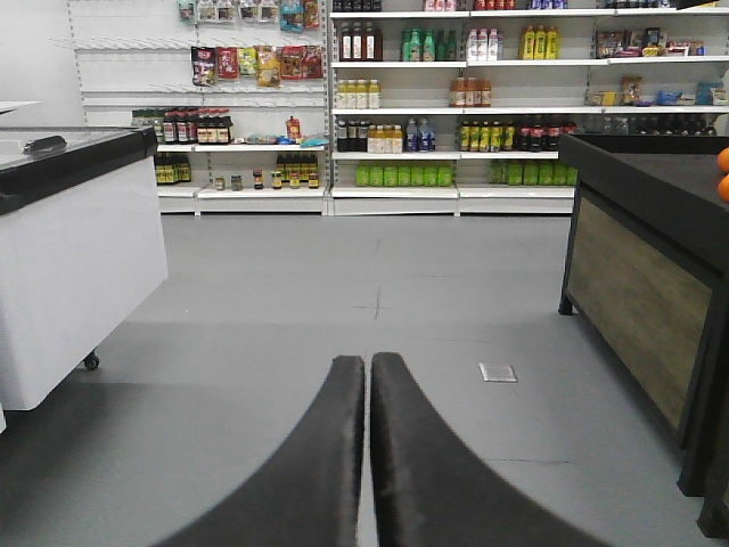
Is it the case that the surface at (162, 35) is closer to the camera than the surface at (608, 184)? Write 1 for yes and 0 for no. 0
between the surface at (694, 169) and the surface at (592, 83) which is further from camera The surface at (592, 83)
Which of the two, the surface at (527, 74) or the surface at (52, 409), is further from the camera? The surface at (527, 74)
